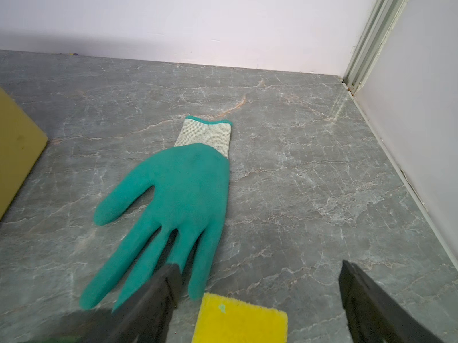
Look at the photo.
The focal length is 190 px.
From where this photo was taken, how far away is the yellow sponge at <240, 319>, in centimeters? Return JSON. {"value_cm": 14.6}
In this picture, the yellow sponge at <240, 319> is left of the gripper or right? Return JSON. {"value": "left"}
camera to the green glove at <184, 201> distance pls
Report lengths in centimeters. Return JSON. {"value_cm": 19.0}
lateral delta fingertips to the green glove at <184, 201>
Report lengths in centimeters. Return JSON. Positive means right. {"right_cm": -7.4}
